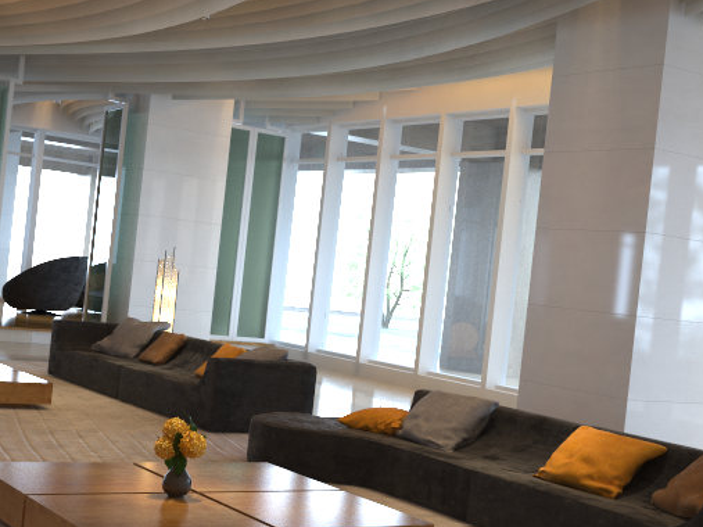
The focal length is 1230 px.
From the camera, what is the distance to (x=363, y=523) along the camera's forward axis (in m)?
5.41

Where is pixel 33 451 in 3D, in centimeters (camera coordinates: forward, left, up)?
(785, 199, -118)

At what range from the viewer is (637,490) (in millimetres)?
6405

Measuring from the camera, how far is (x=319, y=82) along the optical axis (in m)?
14.8

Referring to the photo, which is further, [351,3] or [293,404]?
[351,3]

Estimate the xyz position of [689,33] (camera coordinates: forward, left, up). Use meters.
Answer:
(9.12, -2.54, 1.72)

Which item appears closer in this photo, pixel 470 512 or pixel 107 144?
pixel 470 512

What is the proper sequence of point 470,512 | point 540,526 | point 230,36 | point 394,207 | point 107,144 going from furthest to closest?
point 107,144 → point 394,207 → point 230,36 → point 470,512 → point 540,526

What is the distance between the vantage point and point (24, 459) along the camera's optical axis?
7500 mm

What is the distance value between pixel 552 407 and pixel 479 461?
102 inches

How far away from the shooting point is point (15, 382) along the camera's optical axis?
9.76 meters

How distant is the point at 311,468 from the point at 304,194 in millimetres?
11292

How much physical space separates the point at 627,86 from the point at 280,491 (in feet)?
15.6

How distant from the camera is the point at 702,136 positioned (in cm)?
924

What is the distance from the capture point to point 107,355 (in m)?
12.1

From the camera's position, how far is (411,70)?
13.5m

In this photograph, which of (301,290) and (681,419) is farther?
(301,290)

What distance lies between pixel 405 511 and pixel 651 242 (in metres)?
3.20

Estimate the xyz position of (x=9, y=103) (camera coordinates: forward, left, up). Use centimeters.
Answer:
(1641, 443, 207)

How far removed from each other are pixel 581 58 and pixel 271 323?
1002 centimetres

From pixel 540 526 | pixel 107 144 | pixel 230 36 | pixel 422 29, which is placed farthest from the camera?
pixel 107 144

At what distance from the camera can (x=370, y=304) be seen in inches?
655

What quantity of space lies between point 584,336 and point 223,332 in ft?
31.9
